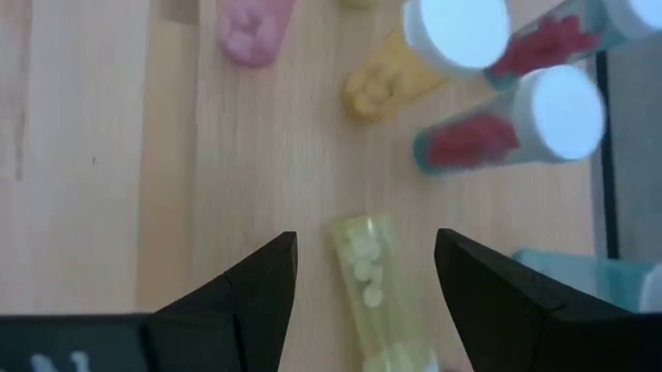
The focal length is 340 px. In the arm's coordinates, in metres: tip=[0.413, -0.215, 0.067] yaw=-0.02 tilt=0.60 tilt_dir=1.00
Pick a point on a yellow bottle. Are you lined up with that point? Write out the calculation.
Yellow bottle: pixel (364, 271)
Where the gripper would land if it went straight down: (341, 243)
Gap right in the picture ~ 0.010 m
Gap up in the picture ~ -0.012 m
Picture right, in the arm's axes = (cos(yaw), sin(yaw)) = (cos(-0.02), sin(-0.02)) = (1.000, -0.020)
Picture up, in the arm's axes = (-sin(yaw), cos(yaw)) = (0.020, 1.000)
Move = gap right * picture right + gap up * picture up = 0.010 * (1.000, -0.020) + (-0.012) * (0.020, 1.000) = (0.010, -0.012) m
Target = tip + move = (0.413, -0.215) + (0.010, -0.012) = (0.423, -0.227) m
Length of the move = sqrt(0.010**2 + (-0.012)**2) = 0.016 m
Lined up (within 0.02 m)? 0.016 < 0.02, so yes
